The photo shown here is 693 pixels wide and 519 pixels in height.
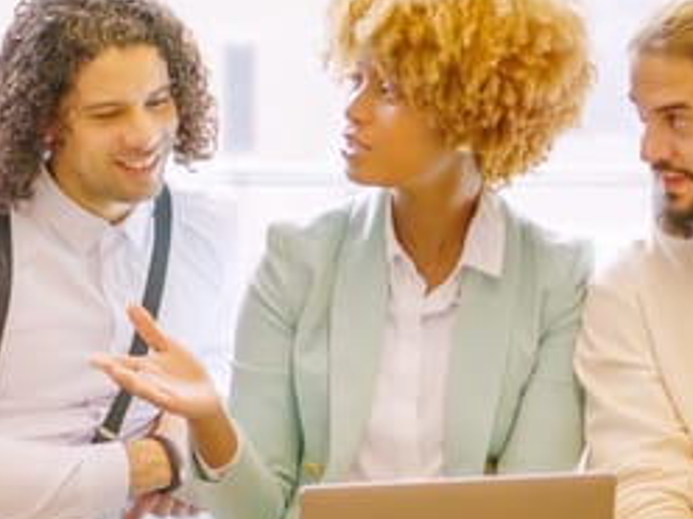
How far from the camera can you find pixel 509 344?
252 centimetres

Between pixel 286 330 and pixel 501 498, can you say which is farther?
pixel 286 330

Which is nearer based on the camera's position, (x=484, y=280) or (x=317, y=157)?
(x=484, y=280)

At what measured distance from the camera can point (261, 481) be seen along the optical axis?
2.42 meters

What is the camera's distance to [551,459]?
2480mm

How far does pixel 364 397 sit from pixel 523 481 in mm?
475

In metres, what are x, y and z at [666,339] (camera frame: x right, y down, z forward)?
(0.38, 0.10, 2.49)

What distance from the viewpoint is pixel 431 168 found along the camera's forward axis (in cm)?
258

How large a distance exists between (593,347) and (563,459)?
14 cm

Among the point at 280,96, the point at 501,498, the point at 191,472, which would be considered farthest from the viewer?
the point at 280,96

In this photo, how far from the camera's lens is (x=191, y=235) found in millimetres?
2731

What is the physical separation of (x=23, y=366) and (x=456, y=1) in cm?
70

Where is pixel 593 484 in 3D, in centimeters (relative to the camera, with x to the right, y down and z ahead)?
(25, 22, 207)

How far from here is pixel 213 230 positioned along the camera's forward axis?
2757 millimetres

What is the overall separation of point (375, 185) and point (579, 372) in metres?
0.34

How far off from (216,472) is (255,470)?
2.1 inches

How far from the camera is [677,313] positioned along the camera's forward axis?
250 cm

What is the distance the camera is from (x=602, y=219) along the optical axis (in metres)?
3.60

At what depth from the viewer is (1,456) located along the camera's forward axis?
239 centimetres

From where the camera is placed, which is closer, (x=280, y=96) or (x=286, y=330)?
(x=286, y=330)

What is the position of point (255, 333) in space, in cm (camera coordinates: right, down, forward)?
(-11, 9, 257)

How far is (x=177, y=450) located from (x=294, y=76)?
117cm

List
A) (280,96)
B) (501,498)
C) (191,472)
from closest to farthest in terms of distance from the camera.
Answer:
1. (501,498)
2. (191,472)
3. (280,96)
